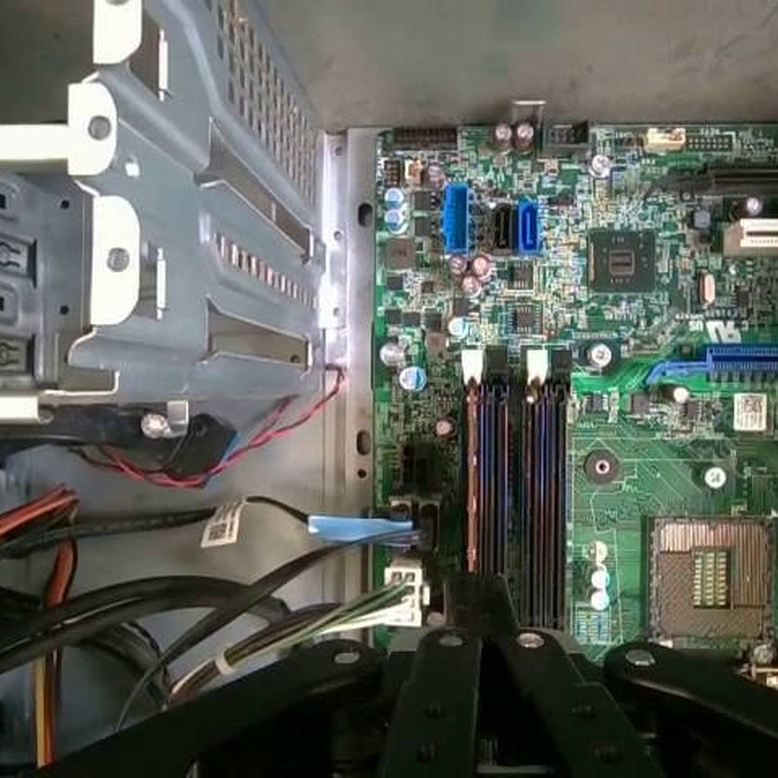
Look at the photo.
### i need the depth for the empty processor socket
8.8 inches

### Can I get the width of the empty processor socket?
1.7 inches

